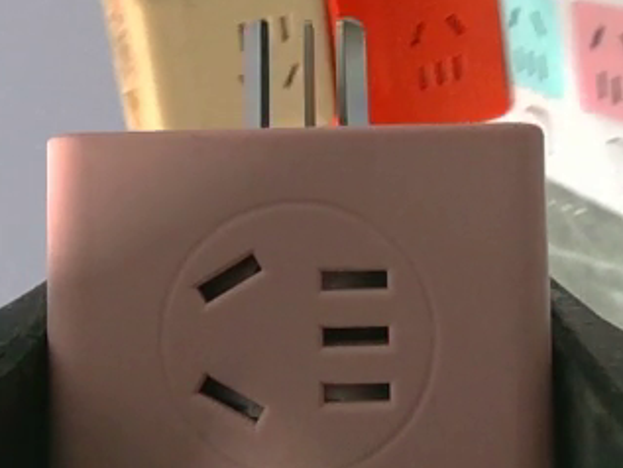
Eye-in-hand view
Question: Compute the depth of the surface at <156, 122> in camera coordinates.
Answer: Around 248mm.

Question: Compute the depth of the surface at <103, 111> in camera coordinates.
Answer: Around 692mm.

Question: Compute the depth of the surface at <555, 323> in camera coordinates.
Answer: Around 108mm.

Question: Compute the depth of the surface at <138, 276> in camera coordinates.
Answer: Around 103mm.

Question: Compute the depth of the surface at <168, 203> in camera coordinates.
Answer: Around 102mm.

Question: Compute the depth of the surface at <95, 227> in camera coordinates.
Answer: Around 103mm.

